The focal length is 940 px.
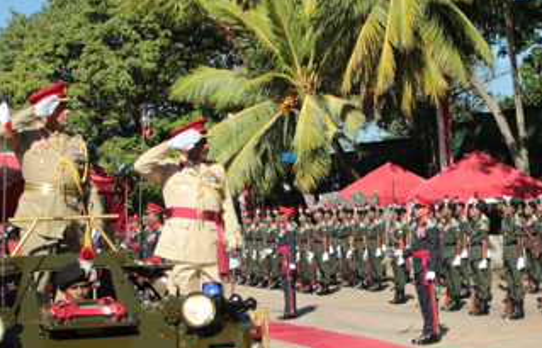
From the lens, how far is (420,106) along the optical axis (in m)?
30.0

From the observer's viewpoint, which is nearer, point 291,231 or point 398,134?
point 291,231

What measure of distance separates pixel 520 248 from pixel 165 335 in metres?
10.3

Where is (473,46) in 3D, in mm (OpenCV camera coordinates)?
(5027, -3179, 23173)

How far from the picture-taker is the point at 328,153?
1047 inches

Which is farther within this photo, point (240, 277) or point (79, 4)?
point (79, 4)

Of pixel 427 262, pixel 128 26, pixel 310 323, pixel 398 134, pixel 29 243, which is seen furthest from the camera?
pixel 398 134

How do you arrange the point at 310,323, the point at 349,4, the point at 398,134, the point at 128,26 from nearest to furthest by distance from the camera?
the point at 310,323 < the point at 349,4 < the point at 128,26 < the point at 398,134

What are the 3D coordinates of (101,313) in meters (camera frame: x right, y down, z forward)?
(-0.98, 0.82, 5.62)

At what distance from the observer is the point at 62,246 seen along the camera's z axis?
22.4 feet

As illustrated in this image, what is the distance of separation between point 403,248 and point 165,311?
40.5 feet

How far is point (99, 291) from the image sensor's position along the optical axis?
656cm

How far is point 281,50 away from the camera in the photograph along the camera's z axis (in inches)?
1097

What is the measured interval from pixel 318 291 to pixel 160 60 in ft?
46.3

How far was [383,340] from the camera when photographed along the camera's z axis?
1219 cm

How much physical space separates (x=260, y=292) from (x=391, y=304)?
5.73 meters

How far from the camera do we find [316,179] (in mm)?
26827

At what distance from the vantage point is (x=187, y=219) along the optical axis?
718 cm

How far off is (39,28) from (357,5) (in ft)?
59.5

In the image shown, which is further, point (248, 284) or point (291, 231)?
point (248, 284)

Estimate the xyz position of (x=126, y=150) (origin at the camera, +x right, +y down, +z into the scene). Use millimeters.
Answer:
(-4634, -758, 31296)

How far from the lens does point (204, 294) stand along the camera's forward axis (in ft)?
17.9

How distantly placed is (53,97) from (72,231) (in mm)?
964
